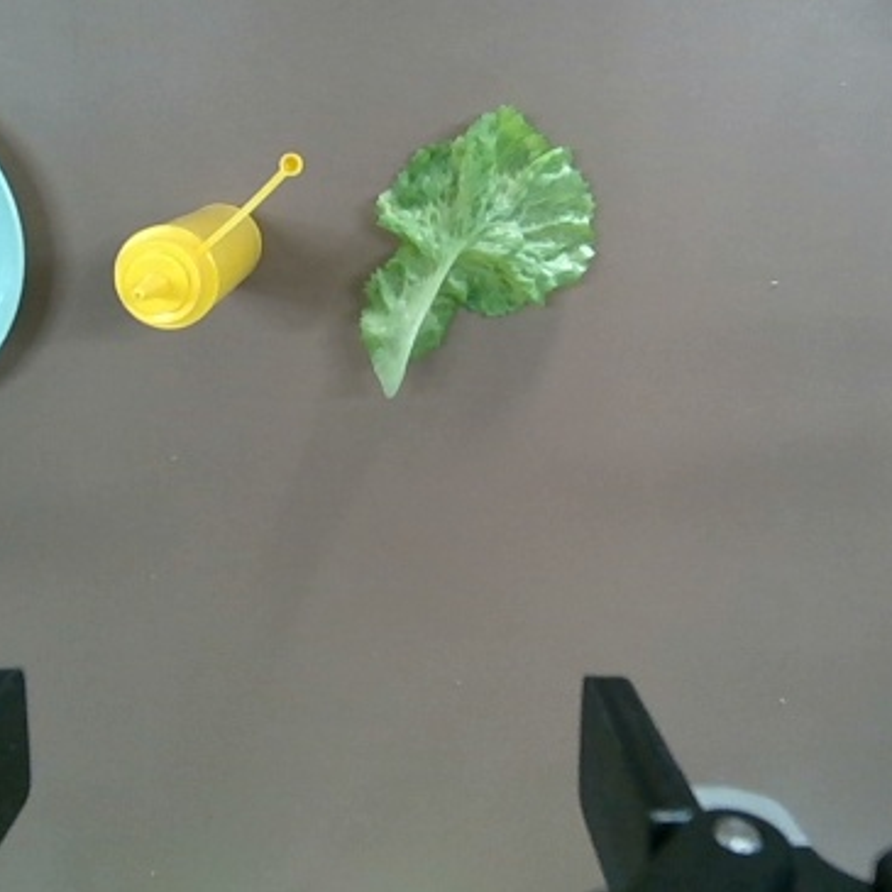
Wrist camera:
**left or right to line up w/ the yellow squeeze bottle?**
left

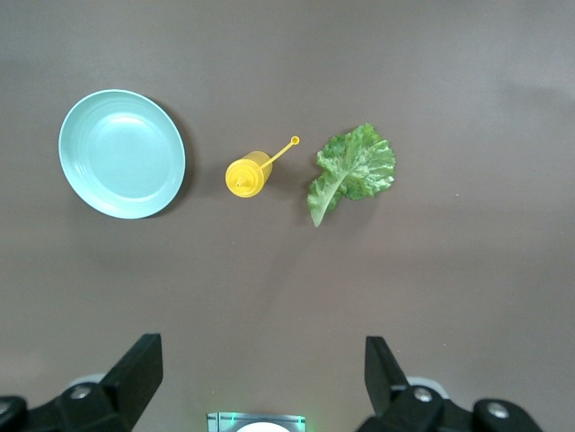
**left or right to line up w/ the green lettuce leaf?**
right

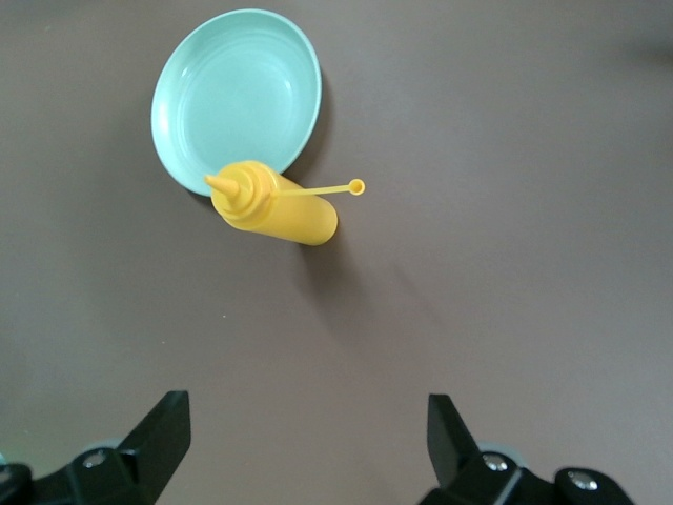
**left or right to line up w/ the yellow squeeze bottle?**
left

